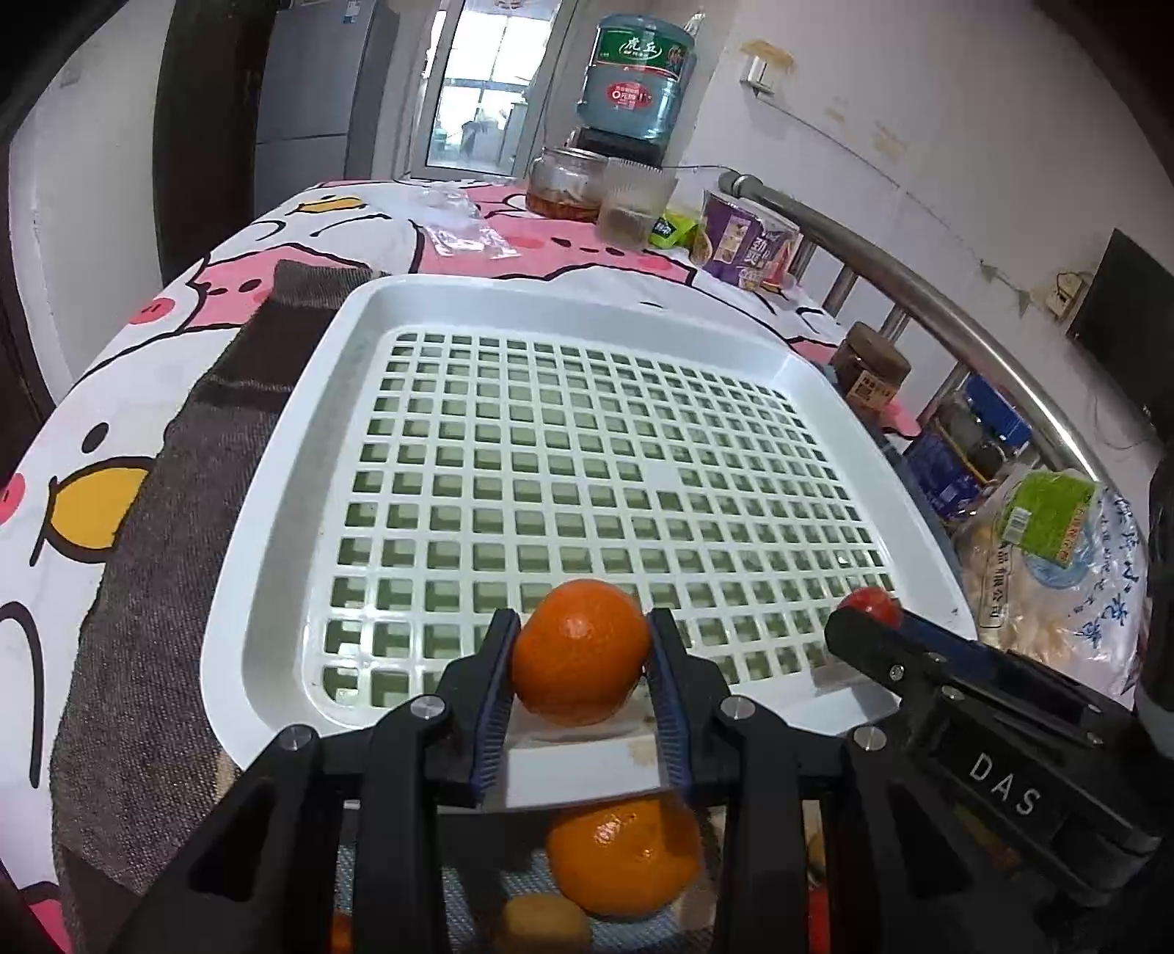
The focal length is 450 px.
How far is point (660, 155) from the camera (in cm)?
89.6
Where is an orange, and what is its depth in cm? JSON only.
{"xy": [580, 650], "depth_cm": 9.6}
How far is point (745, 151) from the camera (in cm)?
80.7
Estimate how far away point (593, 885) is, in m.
0.080
